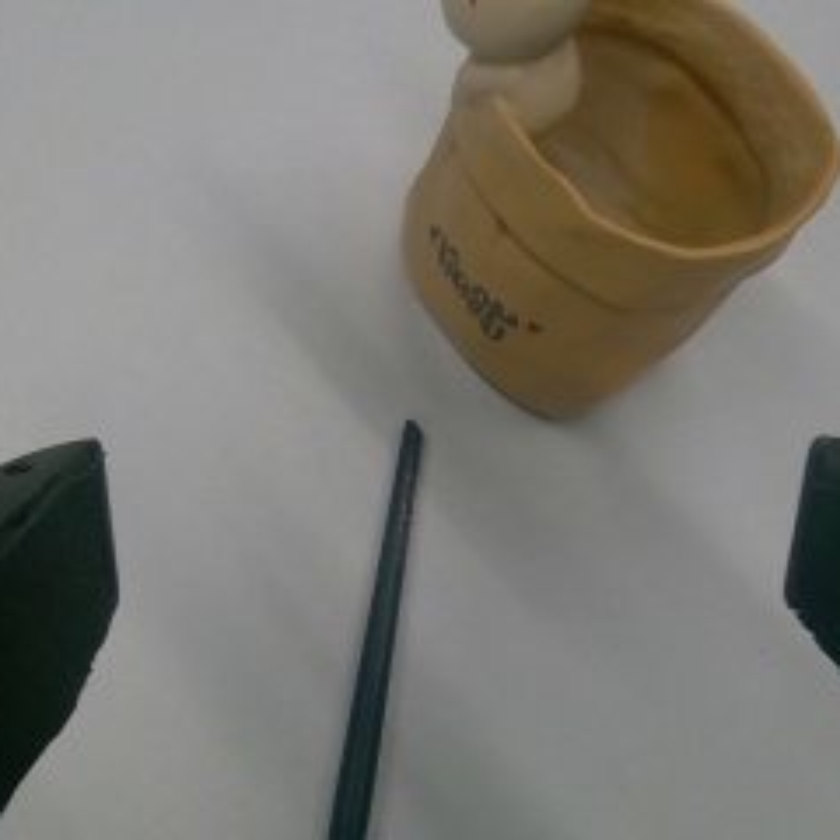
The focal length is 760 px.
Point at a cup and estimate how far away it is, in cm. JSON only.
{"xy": [621, 264], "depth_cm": 14.3}
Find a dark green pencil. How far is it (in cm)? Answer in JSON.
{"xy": [390, 593], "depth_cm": 18.4}
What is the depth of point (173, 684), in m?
0.174
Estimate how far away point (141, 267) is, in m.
0.216
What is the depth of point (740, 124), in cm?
17.3
